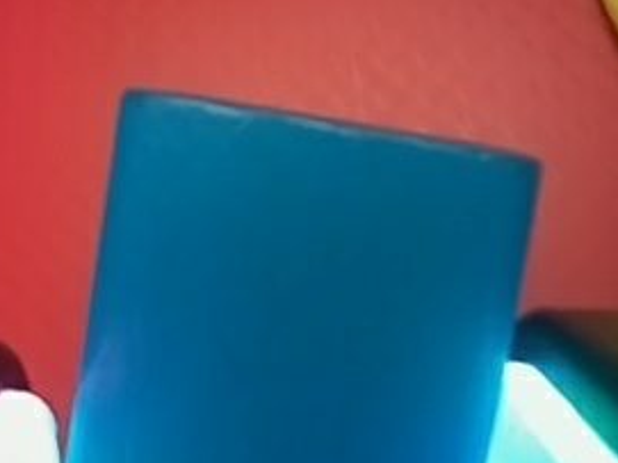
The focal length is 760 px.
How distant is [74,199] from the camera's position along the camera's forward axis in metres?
0.226

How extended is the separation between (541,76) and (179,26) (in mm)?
107

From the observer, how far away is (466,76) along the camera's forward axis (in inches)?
8.54

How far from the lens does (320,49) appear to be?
22.0cm

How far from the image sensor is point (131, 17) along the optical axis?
0.733ft

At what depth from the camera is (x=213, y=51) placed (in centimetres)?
22.2

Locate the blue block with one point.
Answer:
[290,391]

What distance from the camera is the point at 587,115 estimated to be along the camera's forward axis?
0.705ft

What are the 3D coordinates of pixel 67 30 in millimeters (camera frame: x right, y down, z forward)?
(-75, -62, 225)

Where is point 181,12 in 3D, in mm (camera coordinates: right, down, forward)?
(-38, -66, 223)

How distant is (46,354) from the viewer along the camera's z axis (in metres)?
0.227

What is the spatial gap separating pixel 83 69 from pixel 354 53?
84 millimetres

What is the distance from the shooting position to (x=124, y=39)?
0.734ft
